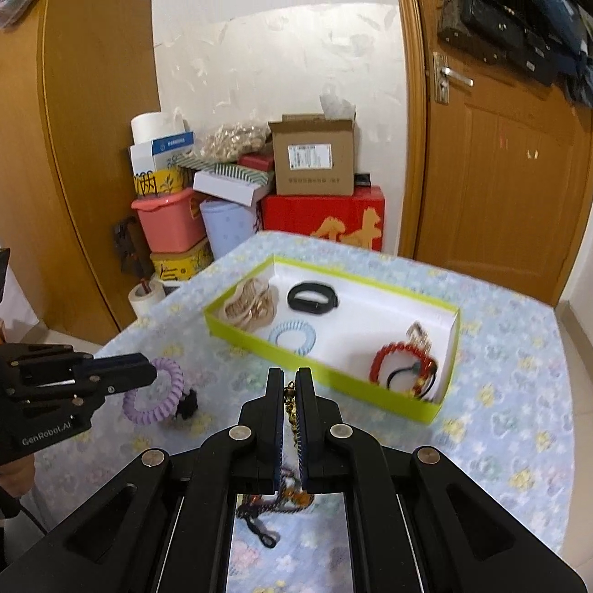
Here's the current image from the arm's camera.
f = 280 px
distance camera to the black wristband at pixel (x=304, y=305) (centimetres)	35
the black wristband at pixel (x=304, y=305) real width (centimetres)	6
